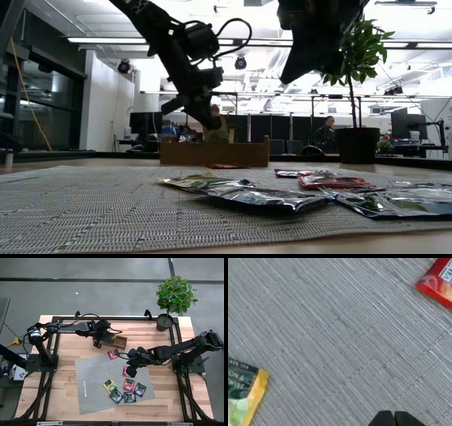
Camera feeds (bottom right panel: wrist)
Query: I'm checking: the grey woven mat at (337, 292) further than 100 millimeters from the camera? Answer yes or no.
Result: Yes.
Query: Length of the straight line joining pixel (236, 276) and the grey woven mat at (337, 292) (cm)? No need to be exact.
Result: Estimated: 10 centimeters.
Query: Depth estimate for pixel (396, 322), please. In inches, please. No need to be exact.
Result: Depth: 10 inches.
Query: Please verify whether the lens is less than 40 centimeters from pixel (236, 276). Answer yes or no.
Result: Yes.
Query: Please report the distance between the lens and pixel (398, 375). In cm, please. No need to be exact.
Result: About 24 centimeters from the camera.
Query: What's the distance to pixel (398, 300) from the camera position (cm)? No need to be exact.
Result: It's about 26 centimeters away.
